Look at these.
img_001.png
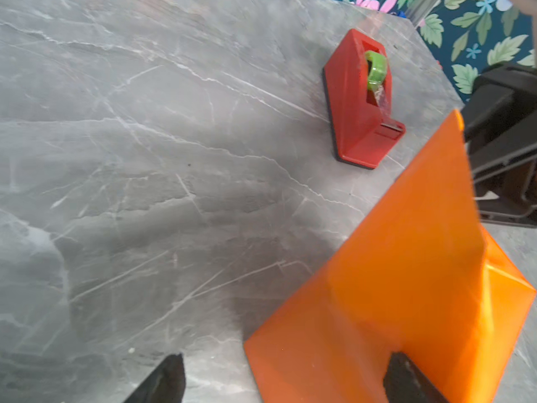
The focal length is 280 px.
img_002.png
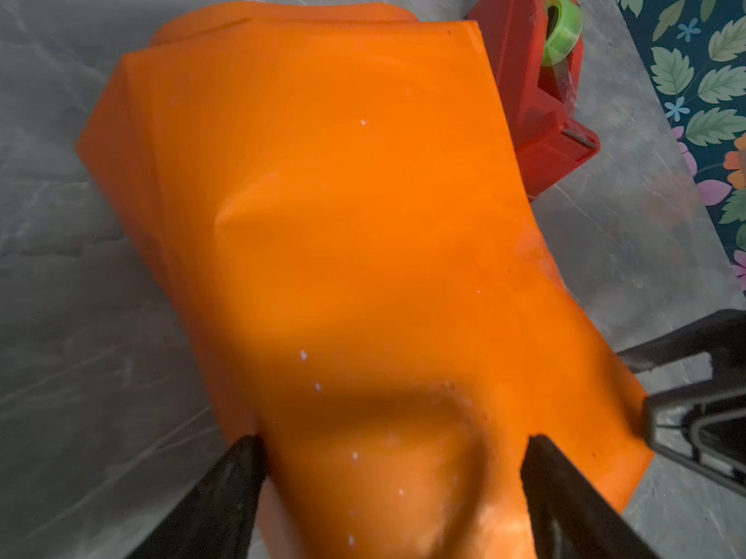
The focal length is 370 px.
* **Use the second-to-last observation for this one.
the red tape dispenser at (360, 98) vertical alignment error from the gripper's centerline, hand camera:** 49 mm up
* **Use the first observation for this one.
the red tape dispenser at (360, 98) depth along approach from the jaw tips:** 288 mm
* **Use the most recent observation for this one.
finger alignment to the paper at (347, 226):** 13 mm left / 45 mm up
